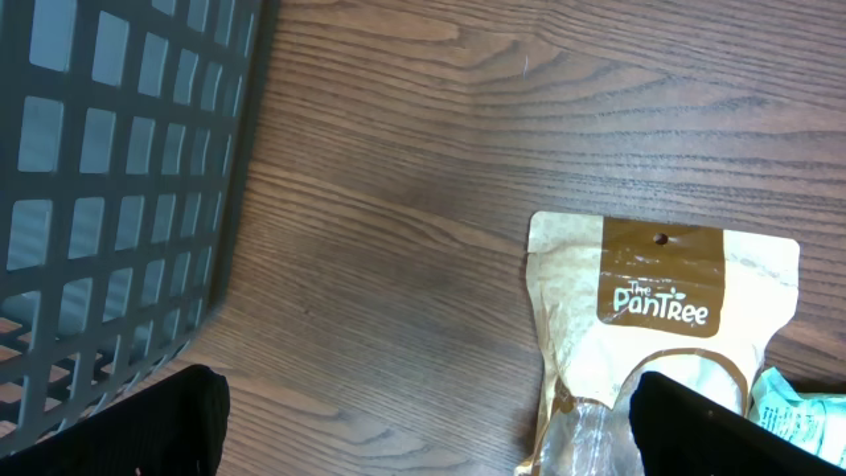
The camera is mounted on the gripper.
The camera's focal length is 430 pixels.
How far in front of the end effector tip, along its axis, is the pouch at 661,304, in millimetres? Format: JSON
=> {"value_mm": 136}
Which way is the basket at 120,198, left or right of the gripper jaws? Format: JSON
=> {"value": "left"}
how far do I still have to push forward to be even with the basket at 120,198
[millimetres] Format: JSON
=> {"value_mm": 107}
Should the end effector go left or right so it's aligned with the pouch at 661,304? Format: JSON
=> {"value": "right"}
